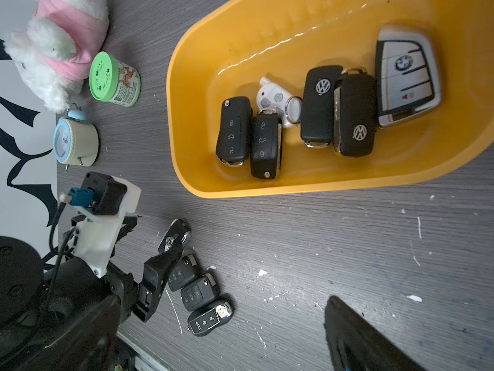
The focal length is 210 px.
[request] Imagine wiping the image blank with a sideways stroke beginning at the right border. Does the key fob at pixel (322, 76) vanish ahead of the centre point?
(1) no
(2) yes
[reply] (2)
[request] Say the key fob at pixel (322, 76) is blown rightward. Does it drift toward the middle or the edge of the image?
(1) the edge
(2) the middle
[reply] (1)
